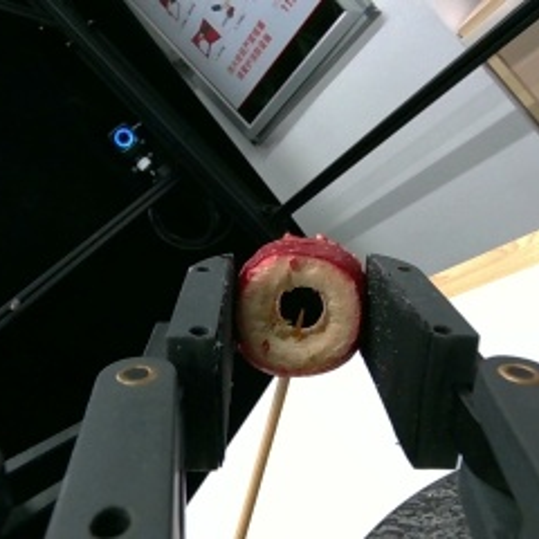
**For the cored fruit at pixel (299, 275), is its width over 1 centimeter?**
yes

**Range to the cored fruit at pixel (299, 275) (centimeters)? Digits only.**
10.3

